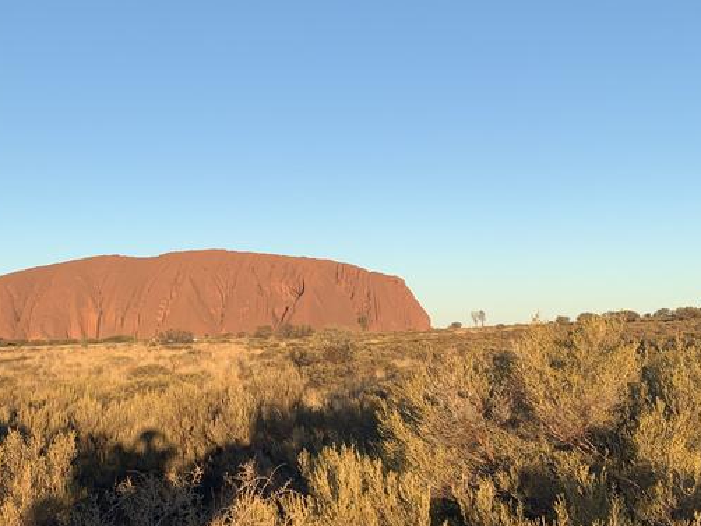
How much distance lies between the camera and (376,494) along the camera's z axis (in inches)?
201

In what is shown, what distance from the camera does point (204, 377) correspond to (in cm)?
1632

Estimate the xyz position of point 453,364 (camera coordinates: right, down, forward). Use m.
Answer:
(1.03, 1.08, 7.93)

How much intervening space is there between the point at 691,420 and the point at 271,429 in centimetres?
596

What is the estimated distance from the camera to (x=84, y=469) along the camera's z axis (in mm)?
8354

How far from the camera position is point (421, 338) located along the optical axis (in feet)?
133

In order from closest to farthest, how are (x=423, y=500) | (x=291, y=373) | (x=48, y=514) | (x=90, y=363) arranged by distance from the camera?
1. (x=423, y=500)
2. (x=48, y=514)
3. (x=291, y=373)
4. (x=90, y=363)

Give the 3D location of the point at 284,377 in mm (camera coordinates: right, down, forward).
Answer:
(-1344, 2258, 14327)

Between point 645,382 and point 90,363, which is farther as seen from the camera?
point 90,363

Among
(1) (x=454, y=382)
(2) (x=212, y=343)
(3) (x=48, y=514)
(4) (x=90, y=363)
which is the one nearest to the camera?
(3) (x=48, y=514)

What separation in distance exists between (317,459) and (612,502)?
2798 mm

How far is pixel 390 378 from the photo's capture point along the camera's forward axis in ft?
51.2

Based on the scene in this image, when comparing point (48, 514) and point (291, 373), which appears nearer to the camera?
point (48, 514)

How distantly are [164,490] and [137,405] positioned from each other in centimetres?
326

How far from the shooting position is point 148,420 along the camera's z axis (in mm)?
10131

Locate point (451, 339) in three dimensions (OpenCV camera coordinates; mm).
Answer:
(4659, 3740, 36289)

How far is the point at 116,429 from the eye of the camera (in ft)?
32.1

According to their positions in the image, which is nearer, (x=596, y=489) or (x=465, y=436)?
(x=596, y=489)

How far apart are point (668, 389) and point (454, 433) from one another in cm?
193

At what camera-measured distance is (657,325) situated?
32886mm

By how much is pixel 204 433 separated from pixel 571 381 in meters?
5.10

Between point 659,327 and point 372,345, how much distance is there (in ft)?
37.8

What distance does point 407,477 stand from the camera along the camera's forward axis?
5.32 m
